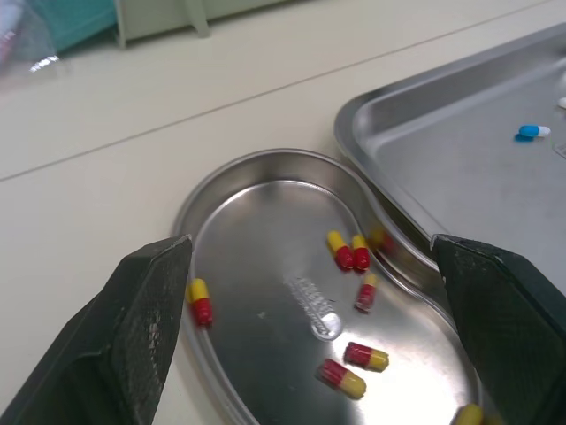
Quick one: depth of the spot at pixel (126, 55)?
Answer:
approximately 33.0 cm
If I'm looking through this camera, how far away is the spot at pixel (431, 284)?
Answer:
approximately 16.7 cm
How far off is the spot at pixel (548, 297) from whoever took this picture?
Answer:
approximately 6.3 cm
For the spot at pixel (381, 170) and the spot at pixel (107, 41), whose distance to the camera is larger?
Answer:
the spot at pixel (107, 41)
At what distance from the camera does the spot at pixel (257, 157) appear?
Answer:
approximately 20.7 cm
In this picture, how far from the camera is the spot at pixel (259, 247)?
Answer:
approximately 19.3 cm
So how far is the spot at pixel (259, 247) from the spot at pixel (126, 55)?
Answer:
approximately 25.7 cm
